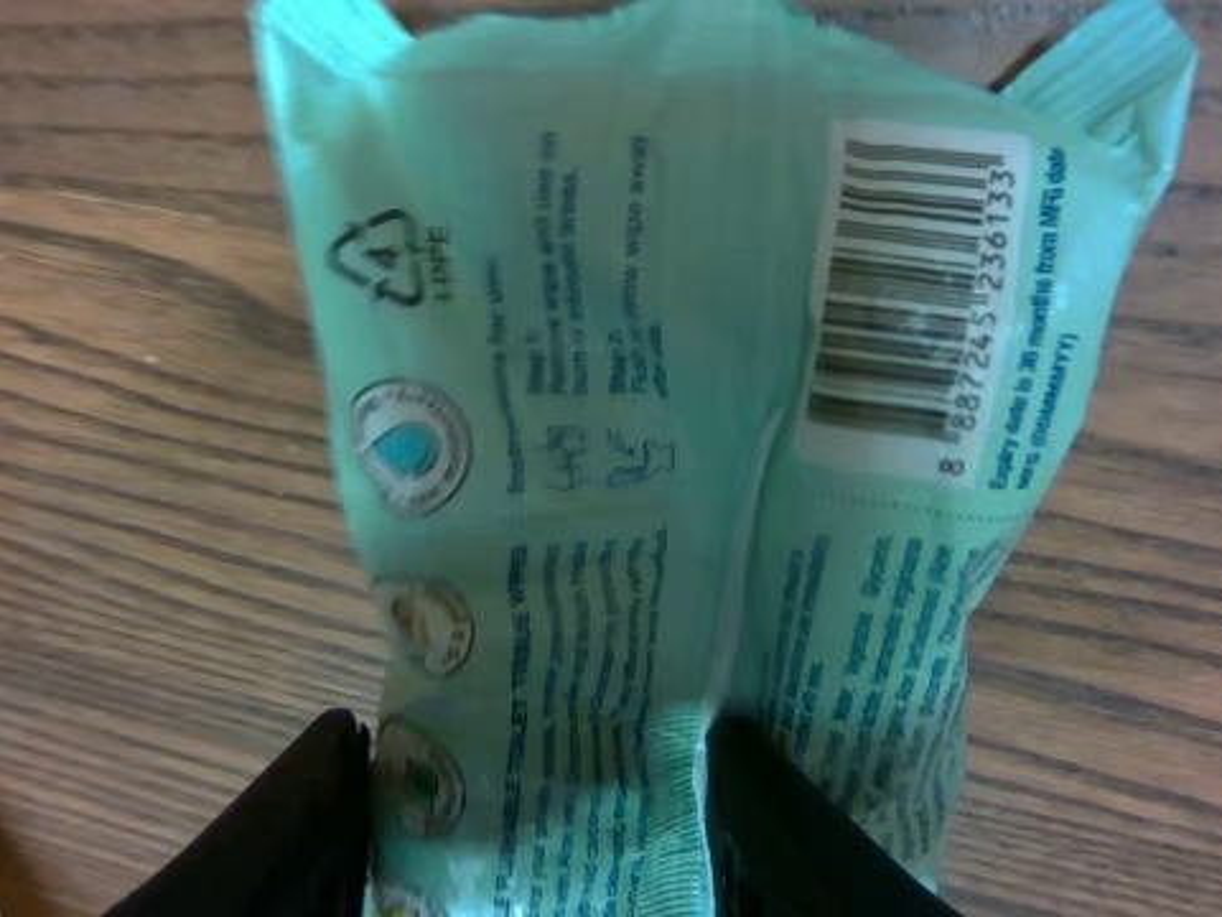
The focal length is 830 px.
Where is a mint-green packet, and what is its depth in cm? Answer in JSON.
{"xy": [711, 258], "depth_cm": 7.5}
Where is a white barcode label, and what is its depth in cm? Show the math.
Pixel: (920, 240)
Edges: (891, 475), (935, 129)
Apparent size = sqrt((935 - 891)^2 + (475 - 129)^2) = 349 px
True size: about 3.0 cm
Depth = focal length * true size / apparent size = 830 * 3.0 / 349 = 7.1 cm
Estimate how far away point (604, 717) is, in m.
0.084
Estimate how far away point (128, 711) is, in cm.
13.4
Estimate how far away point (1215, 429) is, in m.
0.089
